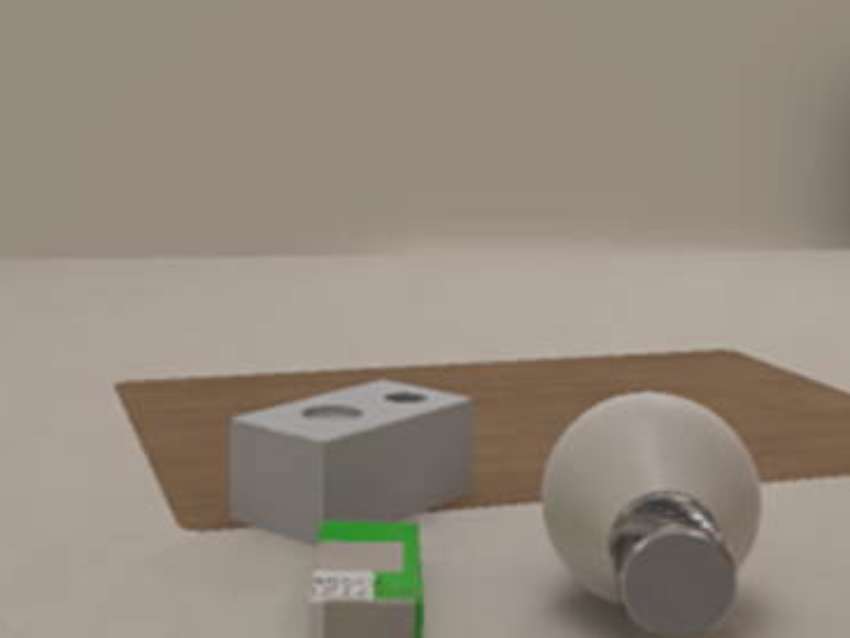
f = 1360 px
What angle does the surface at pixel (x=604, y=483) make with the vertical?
Approx. 34°

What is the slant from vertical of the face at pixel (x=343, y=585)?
Approx. 90°

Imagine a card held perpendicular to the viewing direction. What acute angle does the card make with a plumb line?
Approx. 10°

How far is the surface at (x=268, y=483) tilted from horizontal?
Approx. 90°

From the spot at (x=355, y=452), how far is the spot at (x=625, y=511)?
Approx. 0.10 m

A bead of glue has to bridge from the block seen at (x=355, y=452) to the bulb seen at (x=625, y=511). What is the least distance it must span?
Approx. 0.06 m

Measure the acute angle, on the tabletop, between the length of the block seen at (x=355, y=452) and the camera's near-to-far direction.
Approx. 39°

